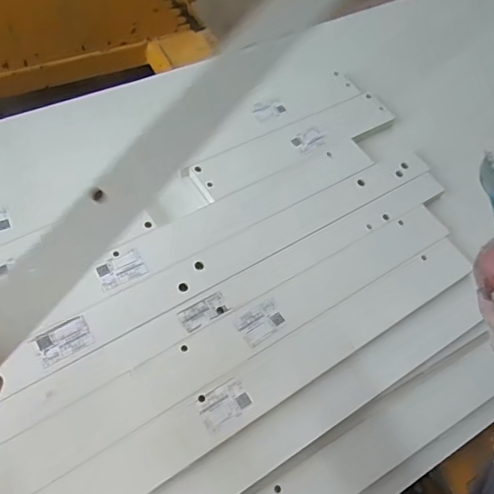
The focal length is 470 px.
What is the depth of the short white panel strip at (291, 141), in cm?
72.4
